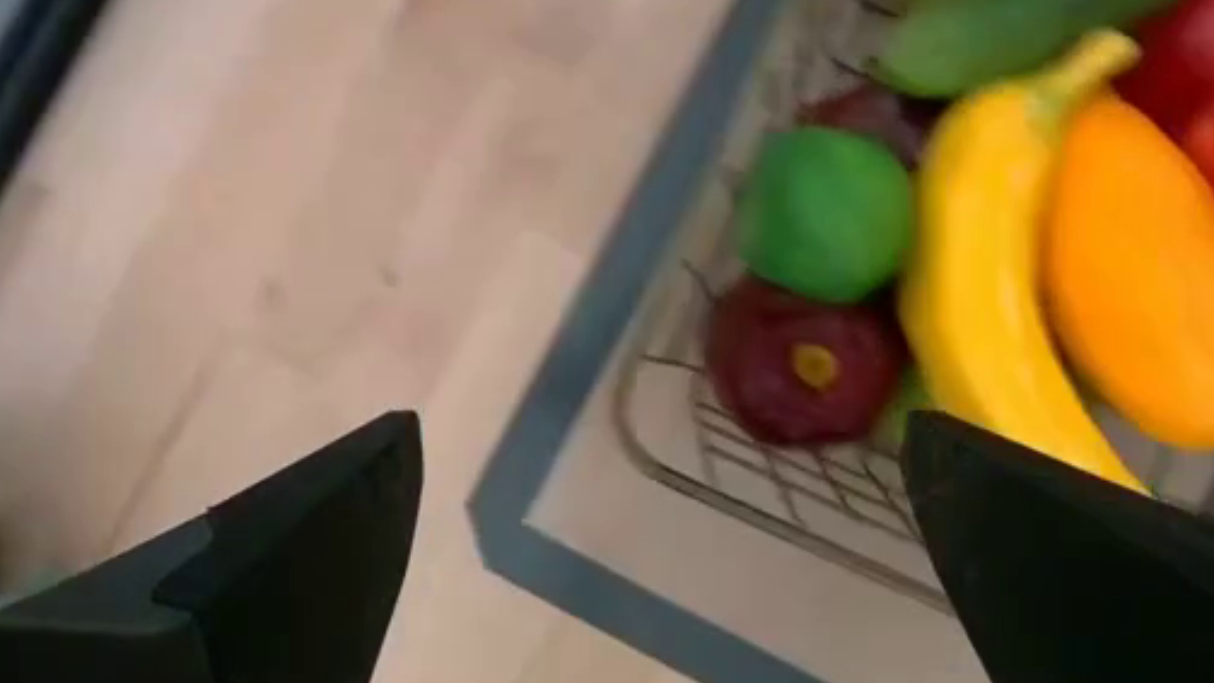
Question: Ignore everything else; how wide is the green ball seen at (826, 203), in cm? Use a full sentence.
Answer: The physical width of the green ball seen at (826, 203) comes out to 4.7 cm.

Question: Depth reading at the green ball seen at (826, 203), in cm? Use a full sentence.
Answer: The z-distance from the camera to the green ball seen at (826, 203) is 20.6 cm.

